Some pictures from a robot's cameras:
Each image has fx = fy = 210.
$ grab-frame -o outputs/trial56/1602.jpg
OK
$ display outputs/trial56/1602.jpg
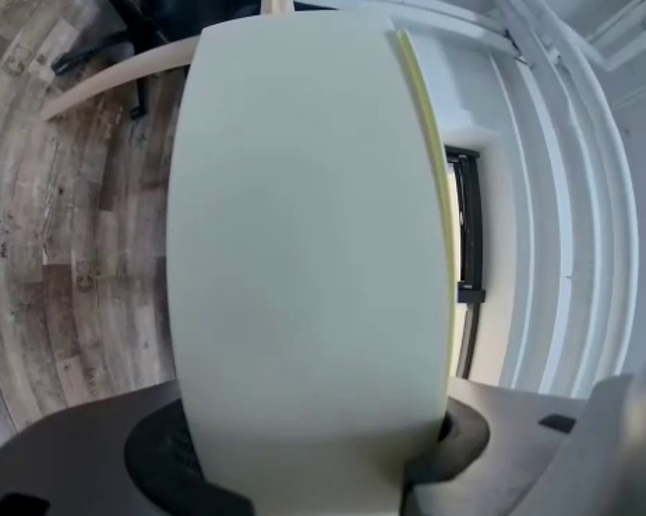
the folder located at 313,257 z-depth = 5.9 cm
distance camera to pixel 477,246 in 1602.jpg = 112.8 cm
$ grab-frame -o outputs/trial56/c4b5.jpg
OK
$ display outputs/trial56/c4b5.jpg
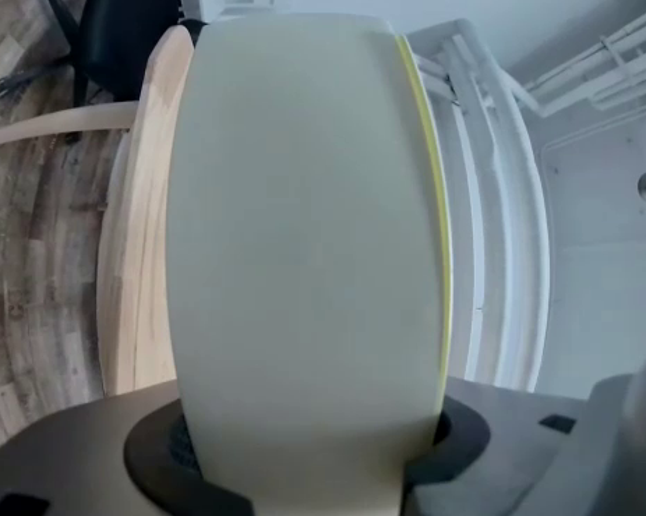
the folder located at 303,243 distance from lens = 5.7 cm
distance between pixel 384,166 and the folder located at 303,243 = 3.4 cm
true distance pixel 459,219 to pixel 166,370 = 147.0 cm
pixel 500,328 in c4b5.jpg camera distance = 83.8 cm
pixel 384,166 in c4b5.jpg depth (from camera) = 6.0 cm
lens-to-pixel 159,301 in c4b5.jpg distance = 26.4 cm
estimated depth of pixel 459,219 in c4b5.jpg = 116.2 cm
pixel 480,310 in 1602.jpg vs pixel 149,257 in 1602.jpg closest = Pixel 149,257 in 1602.jpg
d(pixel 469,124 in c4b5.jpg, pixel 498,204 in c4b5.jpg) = 52.3 cm
